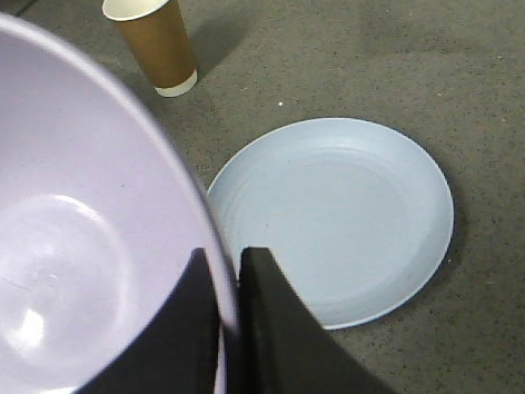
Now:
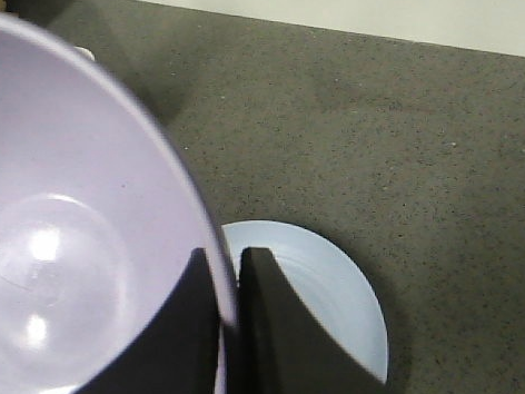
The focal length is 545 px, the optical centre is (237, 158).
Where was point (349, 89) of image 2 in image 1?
[400, 19]
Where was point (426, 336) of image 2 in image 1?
[483, 206]
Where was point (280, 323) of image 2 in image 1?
on the gripper
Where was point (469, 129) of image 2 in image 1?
[514, 47]
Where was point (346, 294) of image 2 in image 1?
[411, 173]
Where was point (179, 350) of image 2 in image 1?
on the gripper
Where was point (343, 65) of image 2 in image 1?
[392, 0]
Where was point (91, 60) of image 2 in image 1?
moved
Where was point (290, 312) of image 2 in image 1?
on the gripper
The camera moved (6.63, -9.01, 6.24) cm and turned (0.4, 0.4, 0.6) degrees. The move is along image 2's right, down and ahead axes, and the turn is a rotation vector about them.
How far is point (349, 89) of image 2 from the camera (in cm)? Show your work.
In image 1: (400, 19)
Lens distortion: small
Without the rotation = (400, 19) rotated by (-0.4, -0.4, -0.6) degrees = (394, 22)
Shift in y = 22 - 89 = -67 px
Pixels from centre = 22 - 158 = -136 px
Depth = (focal length × move down - pixels from centre × move ahead) / shift = (545 × (-9.01) - (-136) × 6.24) / (-67) = (-4910.45 - (-848.64)) / (-67) = -4061.81 / (-67) = 60.6 cm
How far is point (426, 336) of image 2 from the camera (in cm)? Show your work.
In image 1: (483, 206)
Lens distortion: small
Without the rotation = (483, 206) rotated by (-0.4, -0.4, -0.6) degrees = (479, 207)
Shift in y = 207 - 336 = -129 px
Pixels from centre = 207 - 158 = 49 px
Depth = (focal length × move down - pixels from centre × move ahead) / shift = (545 × (-9.01) - 49 × 6.24) / (-129) = (-4910.45 - 305.76) / (-129) = -5216.21 / (-129) = 40.4 cm
